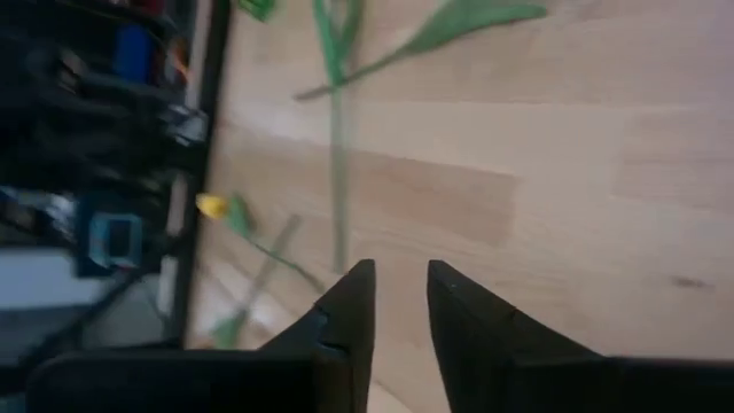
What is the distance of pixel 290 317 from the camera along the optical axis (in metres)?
0.422

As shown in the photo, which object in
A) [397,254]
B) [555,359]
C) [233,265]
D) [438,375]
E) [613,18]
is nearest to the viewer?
[555,359]

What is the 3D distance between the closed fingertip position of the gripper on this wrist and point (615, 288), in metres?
0.144

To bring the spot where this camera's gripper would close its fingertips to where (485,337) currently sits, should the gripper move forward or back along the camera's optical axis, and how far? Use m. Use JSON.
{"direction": "back", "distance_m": 0.043}

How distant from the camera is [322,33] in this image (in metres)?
0.364

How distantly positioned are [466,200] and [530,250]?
0.185ft

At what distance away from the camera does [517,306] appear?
0.228m

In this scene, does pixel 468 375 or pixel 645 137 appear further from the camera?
pixel 645 137

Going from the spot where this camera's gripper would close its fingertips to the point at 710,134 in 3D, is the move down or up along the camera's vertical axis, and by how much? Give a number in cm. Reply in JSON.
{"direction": "up", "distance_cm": 5.2}

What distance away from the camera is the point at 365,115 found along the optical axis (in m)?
0.347

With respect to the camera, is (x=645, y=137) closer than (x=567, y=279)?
Yes

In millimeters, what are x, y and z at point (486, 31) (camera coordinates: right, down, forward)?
(82, -123, 257)

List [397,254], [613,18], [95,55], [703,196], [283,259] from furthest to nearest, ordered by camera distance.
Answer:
1. [95,55]
2. [283,259]
3. [397,254]
4. [613,18]
5. [703,196]

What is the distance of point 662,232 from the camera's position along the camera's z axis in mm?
177

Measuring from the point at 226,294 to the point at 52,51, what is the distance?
1.189 ft

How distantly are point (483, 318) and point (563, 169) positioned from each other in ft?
0.575

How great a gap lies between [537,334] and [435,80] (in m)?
0.255

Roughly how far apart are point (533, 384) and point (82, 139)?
0.534m

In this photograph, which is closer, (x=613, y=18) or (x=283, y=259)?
(x=613, y=18)

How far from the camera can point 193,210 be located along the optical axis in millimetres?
656

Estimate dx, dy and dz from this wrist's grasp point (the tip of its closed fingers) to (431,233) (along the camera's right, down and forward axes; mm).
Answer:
(37, 0, 172)

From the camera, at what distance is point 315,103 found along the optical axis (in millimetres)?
412

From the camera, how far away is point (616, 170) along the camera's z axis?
0.194 metres

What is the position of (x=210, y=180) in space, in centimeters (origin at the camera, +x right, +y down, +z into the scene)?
(-27.8, -4.9, 64.7)

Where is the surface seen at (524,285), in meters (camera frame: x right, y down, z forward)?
(0.095, 0.047, 0.225)

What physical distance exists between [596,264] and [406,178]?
150mm

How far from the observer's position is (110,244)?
238.5cm
